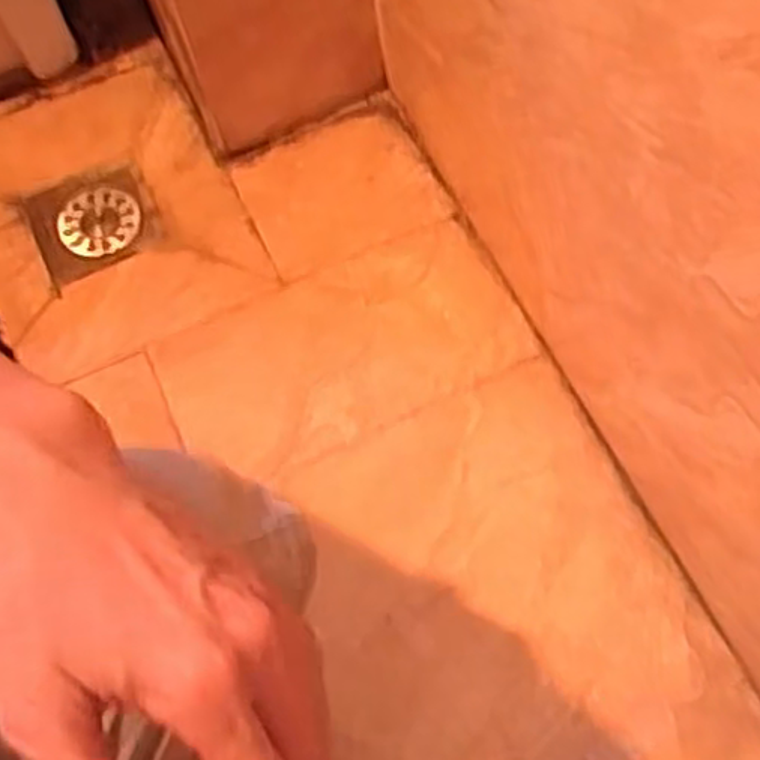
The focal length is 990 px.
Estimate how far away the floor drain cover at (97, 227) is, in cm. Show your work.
Edge pixels: (36, 243), (150, 194)
True span: about 11.2 cm
Span in the image = sqrt((150 - 36)^2 + (243 - 194)^2) = 124 px
Depth = focal length * true span / span in the image = 990 * 11.2 / 124 = 89.4 cm
